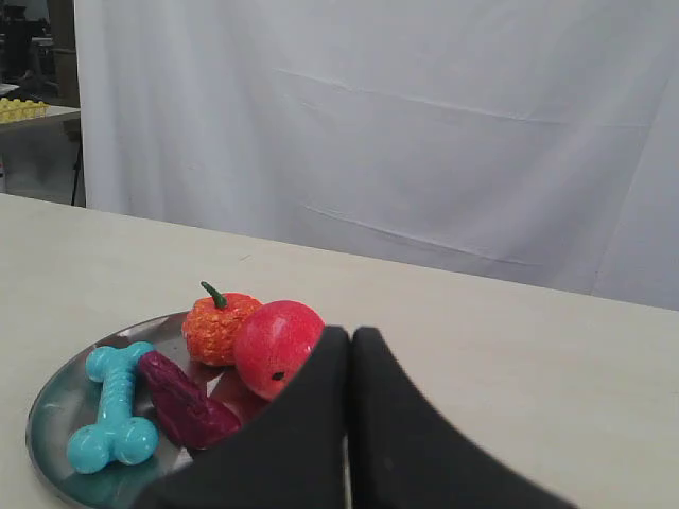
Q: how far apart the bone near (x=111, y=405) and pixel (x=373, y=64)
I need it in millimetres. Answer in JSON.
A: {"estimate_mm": 807}
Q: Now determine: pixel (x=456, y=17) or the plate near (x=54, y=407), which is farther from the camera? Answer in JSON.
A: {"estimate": "pixel (x=456, y=17)"}
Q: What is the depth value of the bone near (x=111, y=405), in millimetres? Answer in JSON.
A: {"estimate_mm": 397}
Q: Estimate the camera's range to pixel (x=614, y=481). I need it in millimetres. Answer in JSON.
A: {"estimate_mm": 379}
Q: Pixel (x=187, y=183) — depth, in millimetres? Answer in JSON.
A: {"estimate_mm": 1245}
